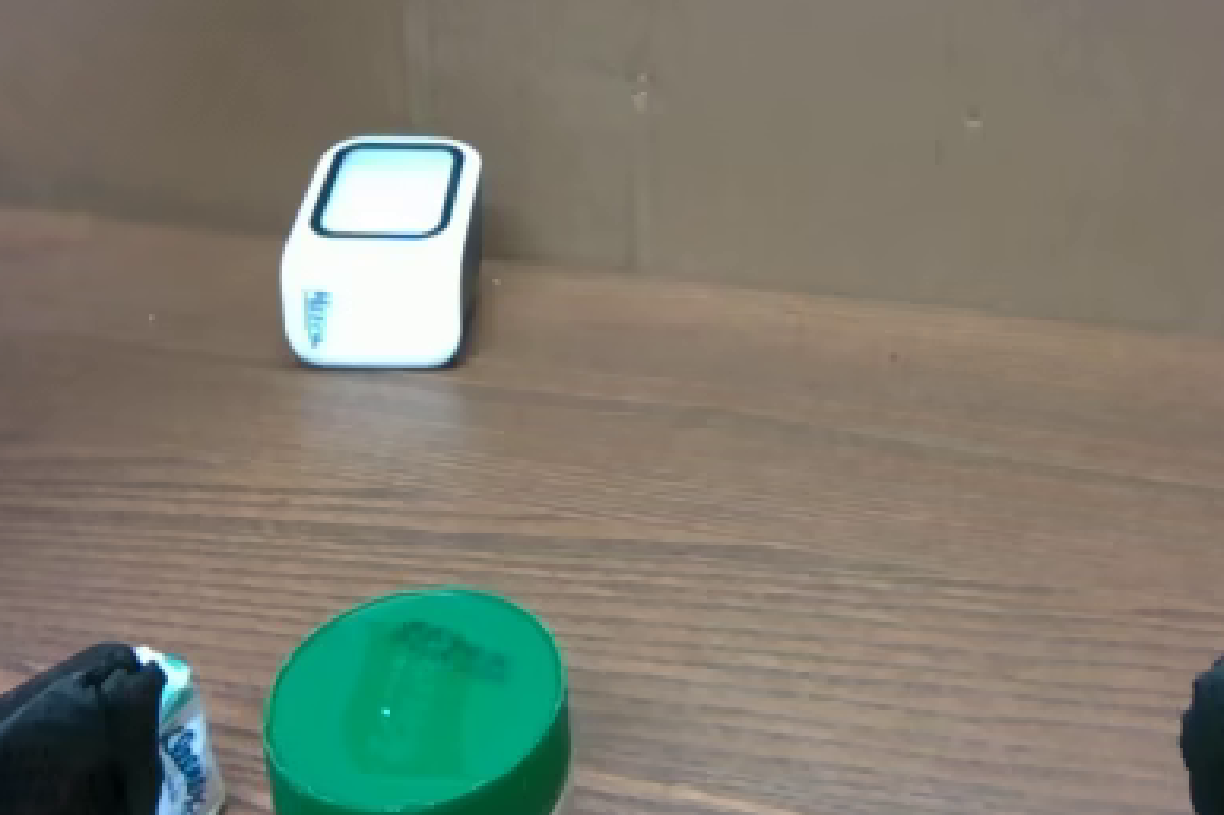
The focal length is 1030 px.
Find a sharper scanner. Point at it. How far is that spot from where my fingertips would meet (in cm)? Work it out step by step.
Where the fingertips would meet: pixel (696, 703), depth ≈ 9.5 cm
Sharper scanner: pixel (382, 252), depth ≈ 51.2 cm
Forward = object depth - fingertip depth = 51.2 - 9.5 = 41.7 cm
Right of the fingertips ≈ -15.7 cm
Down from the fingertips ≈ -7.1 cm
Total distance = √(forward² + right² + down²) = √(41.7² + (-15.7)² + (-7.1)²) = 45.1 cm
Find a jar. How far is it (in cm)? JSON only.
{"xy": [420, 730], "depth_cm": 21.2}
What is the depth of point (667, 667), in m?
0.35
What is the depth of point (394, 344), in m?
0.52
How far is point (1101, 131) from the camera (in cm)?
56.7
